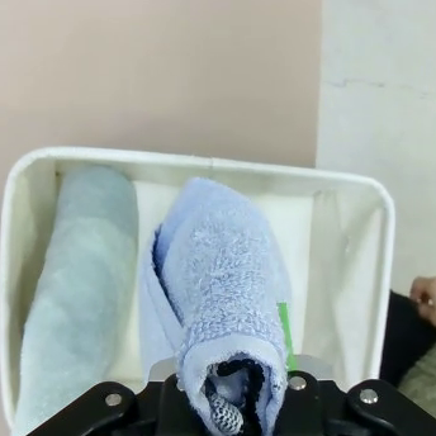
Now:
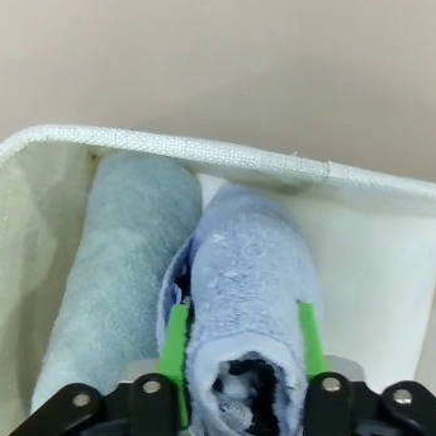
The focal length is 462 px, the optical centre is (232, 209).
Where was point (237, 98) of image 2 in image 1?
[154, 123]
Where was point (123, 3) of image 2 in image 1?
[69, 58]
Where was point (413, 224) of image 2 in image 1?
[288, 203]
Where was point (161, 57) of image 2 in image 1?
[98, 97]
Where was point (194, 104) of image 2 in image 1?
[124, 130]
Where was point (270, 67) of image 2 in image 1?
[176, 100]
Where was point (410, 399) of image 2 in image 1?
on the gripper
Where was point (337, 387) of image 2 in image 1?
on the gripper
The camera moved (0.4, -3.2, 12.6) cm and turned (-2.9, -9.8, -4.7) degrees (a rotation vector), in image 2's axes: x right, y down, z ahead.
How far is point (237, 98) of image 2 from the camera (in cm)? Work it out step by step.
In image 1: (154, 123)
Lens distortion: small
Corrected for the turn = (154, 123) rotated by (2.9, 9.8, 4.7) degrees = (241, 97)
Parallax in x = 241 - 237 = 4 px, too small to triangulate
Depth by eye: about 30.5 cm
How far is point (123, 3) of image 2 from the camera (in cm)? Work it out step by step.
In image 1: (69, 58)
Lens distortion: too large to triangulate
Depth by eye: about 29.8 cm
